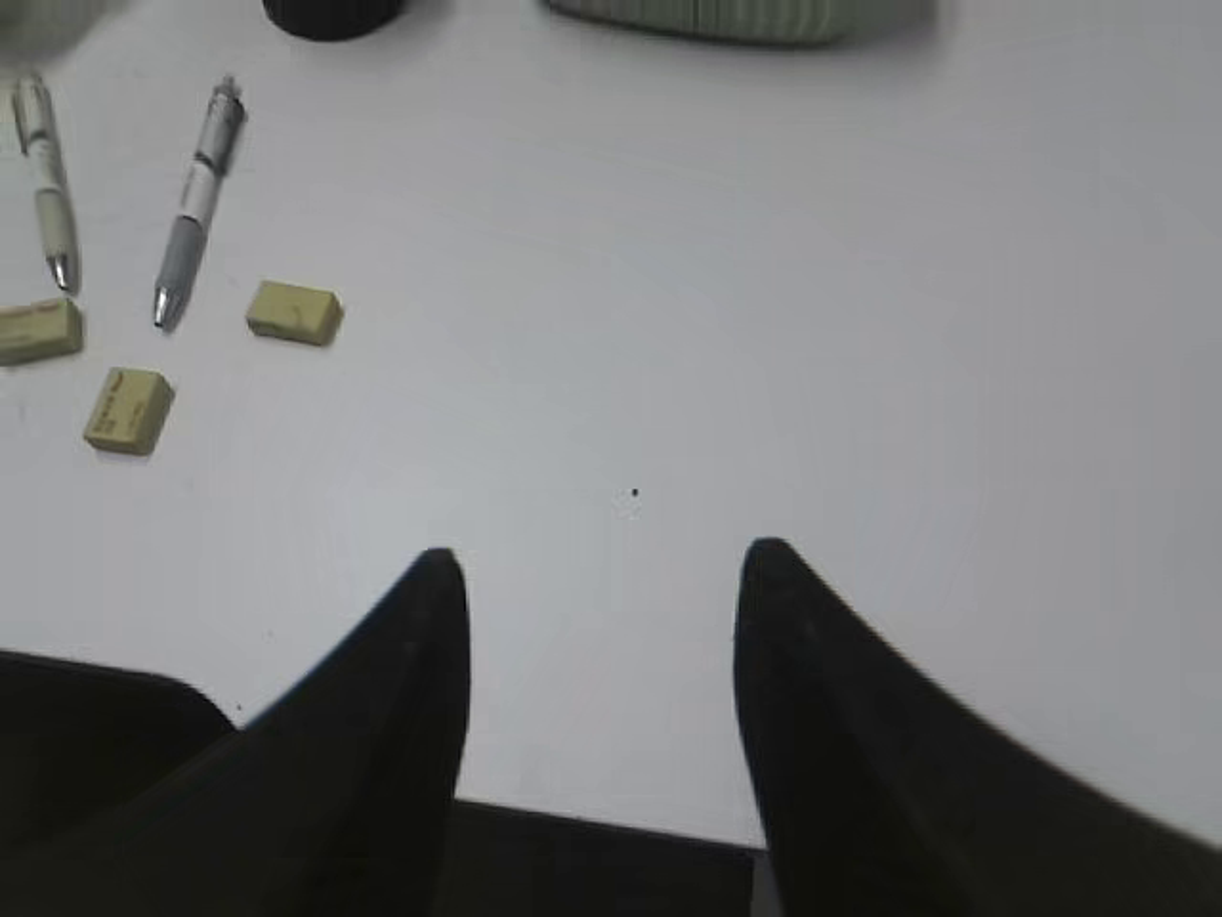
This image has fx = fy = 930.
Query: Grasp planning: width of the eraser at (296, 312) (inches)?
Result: Probably around 0.9 inches.
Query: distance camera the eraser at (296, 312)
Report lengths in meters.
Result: About 0.385 meters from the camera.
